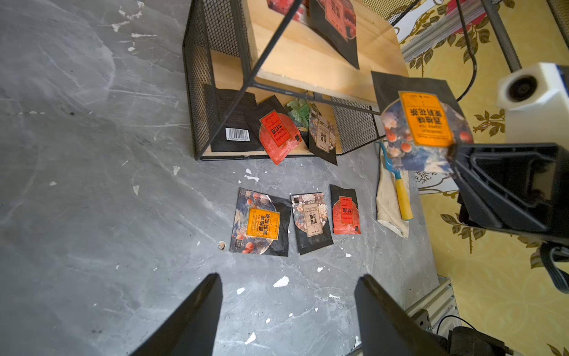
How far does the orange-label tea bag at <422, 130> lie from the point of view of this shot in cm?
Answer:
15.8 cm
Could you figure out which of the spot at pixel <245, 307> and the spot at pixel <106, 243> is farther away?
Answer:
the spot at pixel <245, 307>
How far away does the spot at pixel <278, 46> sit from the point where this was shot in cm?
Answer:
15.0 cm
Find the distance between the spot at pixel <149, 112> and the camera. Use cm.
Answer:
23.9 cm
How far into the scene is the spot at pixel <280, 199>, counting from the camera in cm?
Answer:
31.9 cm
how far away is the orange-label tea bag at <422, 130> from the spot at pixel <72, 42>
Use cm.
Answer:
35.5 cm
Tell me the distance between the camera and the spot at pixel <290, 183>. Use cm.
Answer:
34.2 cm
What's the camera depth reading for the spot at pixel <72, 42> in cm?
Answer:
21.2 cm
